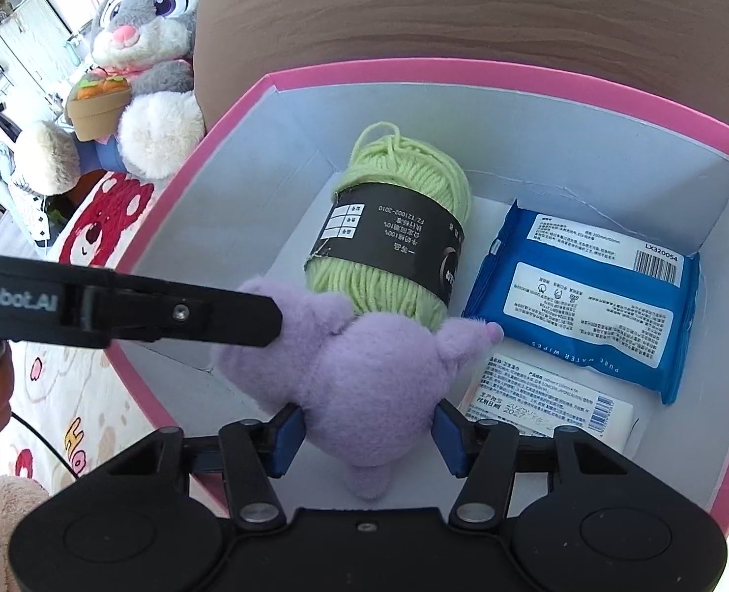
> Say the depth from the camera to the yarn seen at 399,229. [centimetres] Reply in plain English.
From where the picture was taken, the yarn seen at 399,229 is about 16.0 centimetres away.
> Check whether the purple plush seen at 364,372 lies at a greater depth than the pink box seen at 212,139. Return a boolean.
False
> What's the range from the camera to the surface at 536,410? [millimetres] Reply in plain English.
Relative to the camera, the surface at 536,410 sits at a depth of 149 millimetres.
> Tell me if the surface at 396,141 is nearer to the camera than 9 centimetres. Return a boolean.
False
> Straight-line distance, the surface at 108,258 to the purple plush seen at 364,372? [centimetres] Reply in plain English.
Going straight from the surface at 108,258 to the purple plush seen at 364,372 covers 45.9 centimetres.
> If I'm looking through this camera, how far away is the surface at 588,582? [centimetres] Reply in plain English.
Measured from the camera, the surface at 588,582 is 3.1 centimetres away.
